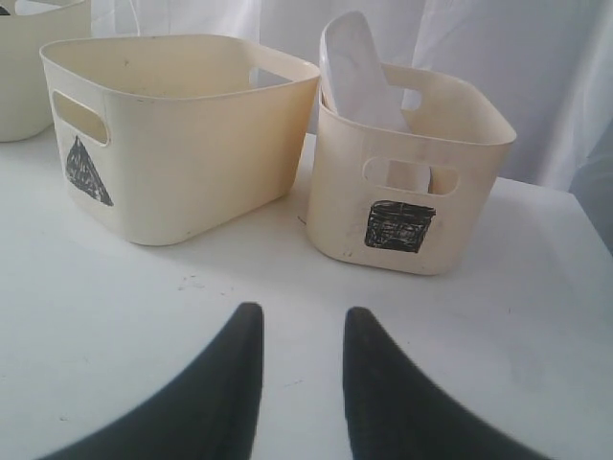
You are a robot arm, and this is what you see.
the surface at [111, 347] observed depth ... 338 millimetres
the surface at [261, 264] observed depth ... 441 millimetres
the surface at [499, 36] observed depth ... 677 millimetres
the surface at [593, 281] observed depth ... 487 millimetres
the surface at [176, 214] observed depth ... 424 millimetres
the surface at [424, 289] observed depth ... 439 millimetres
